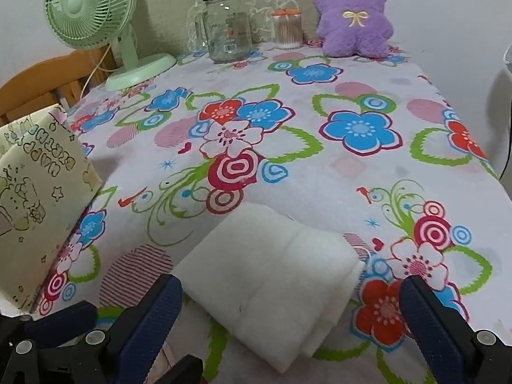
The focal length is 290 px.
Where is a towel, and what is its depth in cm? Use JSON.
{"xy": [278, 281], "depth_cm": 13.6}
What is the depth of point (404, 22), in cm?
51.0
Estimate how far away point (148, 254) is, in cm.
18.3
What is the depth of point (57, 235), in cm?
18.2
